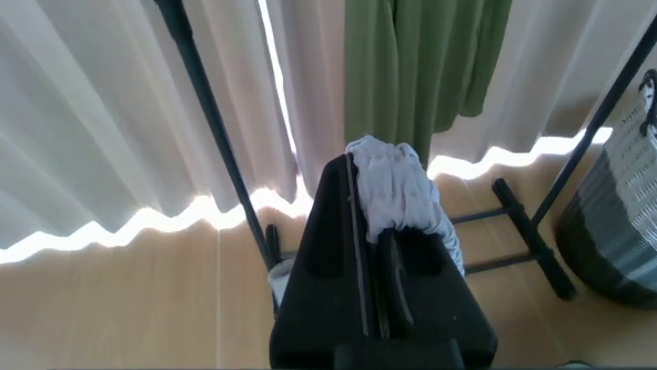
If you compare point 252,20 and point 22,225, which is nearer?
point 252,20

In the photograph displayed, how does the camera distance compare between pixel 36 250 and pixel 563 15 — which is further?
pixel 36 250

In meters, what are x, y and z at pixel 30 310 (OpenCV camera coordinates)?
(-0.776, 0.327, 0.947)

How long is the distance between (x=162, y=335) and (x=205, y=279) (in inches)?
6.34

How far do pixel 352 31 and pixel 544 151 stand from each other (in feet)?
2.617

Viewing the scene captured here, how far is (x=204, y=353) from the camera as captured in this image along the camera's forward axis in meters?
0.852

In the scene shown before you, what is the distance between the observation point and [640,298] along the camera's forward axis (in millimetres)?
820

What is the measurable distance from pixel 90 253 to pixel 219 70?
0.714 meters

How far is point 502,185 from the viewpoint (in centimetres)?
105.5

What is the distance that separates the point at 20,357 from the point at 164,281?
1.170ft

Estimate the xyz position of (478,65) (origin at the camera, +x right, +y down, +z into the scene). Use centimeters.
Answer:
(32.4, -25.9, 77.1)

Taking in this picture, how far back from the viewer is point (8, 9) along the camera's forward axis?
559 mm

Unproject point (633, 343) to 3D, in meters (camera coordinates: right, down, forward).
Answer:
(0.705, 0.368, 0.823)

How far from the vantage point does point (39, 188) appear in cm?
85.3

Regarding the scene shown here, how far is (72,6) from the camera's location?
1.854 feet

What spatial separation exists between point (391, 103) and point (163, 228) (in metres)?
0.750

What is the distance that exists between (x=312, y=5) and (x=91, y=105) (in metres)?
0.472

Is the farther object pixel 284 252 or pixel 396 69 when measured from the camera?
pixel 284 252

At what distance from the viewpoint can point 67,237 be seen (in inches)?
40.65

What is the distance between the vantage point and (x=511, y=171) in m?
1.109

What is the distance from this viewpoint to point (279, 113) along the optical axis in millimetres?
797
